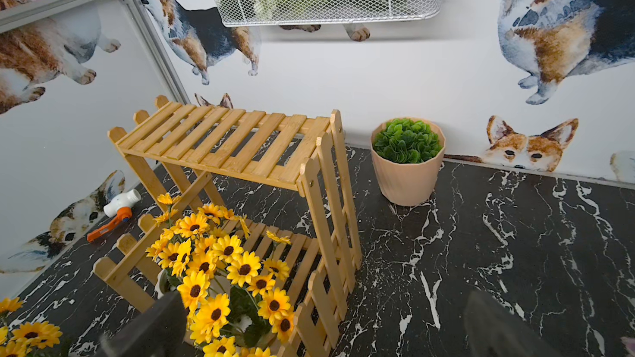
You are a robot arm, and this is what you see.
- How far should I advance the hand so its fingertips are level with the beige succulent pot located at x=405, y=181?
- Approx. 37.4 centimeters
- By how much, and which way, is the beige succulent pot off to the side of the gripper?
- 13.9 centimeters to the right
